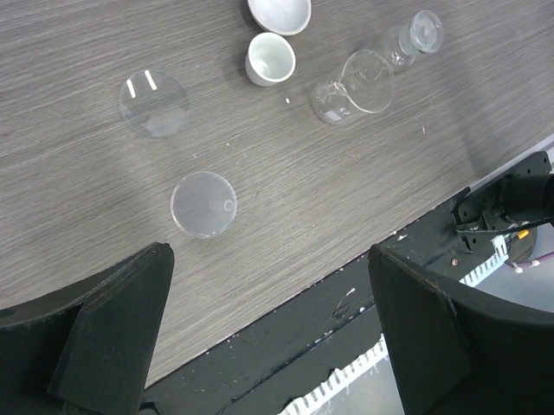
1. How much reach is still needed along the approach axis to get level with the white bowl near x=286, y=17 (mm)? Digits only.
278
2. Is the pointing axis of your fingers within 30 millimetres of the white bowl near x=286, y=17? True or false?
true
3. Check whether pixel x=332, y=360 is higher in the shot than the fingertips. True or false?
false
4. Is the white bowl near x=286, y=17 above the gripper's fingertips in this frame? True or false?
true
